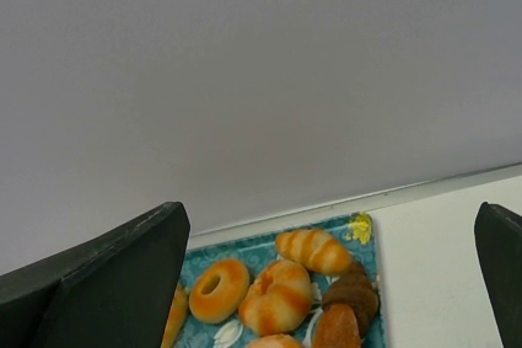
**Question:** How far into the scene is the striped croissant at (311, 247), counting from the camera? Tell me briefly.
**Answer:** Close to 688 millimetres.

**Question:** How far should the jaws open to grab the round sugared orange pastry at (218, 293)? Tell me briefly.
**Answer:** I'd say 98 millimetres.

**Question:** I'd like to know the width of the striped croissant at (311, 247). Tell me briefly.
**Answer:** My estimate is 57 millimetres.

